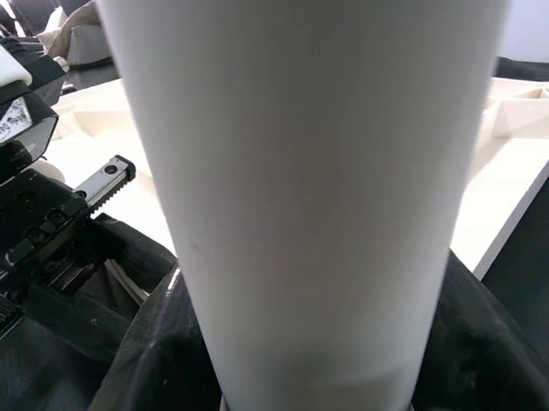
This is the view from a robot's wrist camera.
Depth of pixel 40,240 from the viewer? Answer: Around 131 millimetres.
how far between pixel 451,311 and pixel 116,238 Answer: Somewhere around 143 millimetres.
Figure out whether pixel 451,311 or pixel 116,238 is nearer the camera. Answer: Pixel 451,311, I think.
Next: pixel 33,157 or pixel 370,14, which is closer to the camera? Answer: Pixel 370,14 is nearer.
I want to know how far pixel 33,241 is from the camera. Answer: The camera is 130 millimetres from pixel 33,241.
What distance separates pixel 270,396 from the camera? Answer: I'd say 59 millimetres.
